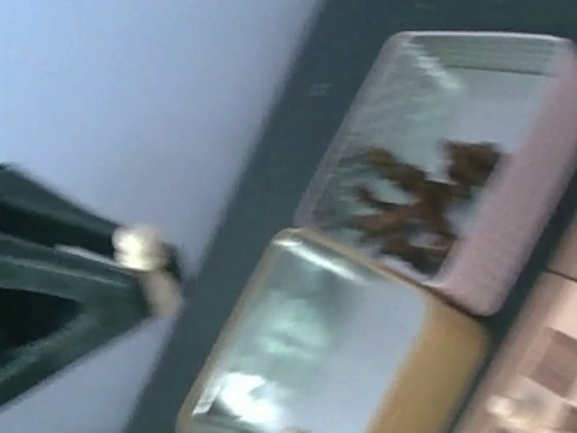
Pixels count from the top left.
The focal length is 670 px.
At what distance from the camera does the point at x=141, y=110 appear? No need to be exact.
766mm
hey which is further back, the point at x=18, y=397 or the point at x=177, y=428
the point at x=177, y=428
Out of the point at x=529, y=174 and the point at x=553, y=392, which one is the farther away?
the point at x=529, y=174
